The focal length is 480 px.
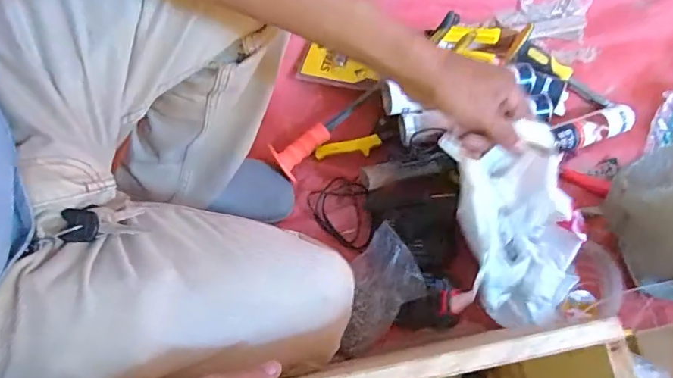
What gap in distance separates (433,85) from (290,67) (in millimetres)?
462

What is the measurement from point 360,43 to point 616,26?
70.1 centimetres

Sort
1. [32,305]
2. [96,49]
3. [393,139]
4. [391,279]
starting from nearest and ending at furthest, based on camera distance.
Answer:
[32,305] → [96,49] → [391,279] → [393,139]

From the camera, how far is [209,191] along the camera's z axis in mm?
671

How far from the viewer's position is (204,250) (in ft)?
1.48

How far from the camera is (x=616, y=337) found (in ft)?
1.23

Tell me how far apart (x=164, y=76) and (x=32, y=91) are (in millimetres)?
109

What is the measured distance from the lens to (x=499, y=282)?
0.63m

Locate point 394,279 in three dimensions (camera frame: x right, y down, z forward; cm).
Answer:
(8.3, 12.9, 67.2)

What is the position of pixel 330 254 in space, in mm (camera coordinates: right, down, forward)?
(-6, 70, 504)

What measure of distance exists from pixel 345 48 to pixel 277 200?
360mm

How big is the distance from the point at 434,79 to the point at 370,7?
76 millimetres

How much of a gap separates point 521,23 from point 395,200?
39.5cm

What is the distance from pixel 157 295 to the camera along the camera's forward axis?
15.83 inches

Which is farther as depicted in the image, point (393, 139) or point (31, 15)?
point (393, 139)

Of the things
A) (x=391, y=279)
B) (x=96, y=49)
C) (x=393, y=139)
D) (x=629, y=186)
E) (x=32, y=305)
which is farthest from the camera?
(x=393, y=139)

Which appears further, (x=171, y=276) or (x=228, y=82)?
(x=228, y=82)

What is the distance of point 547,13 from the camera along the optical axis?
85.3 centimetres

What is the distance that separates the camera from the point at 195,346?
403 millimetres

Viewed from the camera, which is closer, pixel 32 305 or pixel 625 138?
pixel 32 305

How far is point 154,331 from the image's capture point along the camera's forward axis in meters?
0.39

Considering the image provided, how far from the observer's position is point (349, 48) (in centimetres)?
39.7

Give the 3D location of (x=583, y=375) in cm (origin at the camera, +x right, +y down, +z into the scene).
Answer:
(32.9, 24.9, 62.1)
